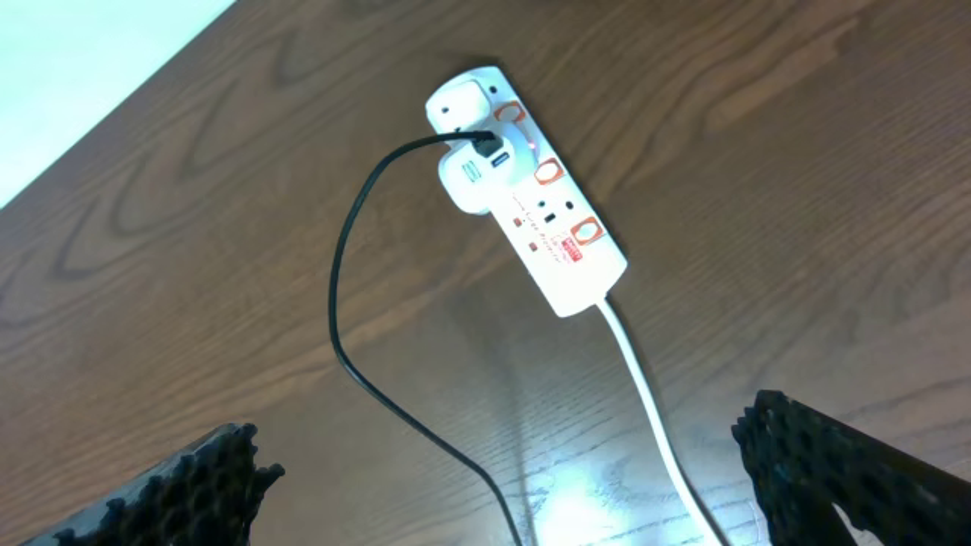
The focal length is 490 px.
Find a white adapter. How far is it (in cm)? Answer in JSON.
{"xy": [507, 179], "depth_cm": 35.2}
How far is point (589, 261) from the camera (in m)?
0.368
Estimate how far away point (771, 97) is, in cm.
36.1
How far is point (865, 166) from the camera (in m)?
0.347
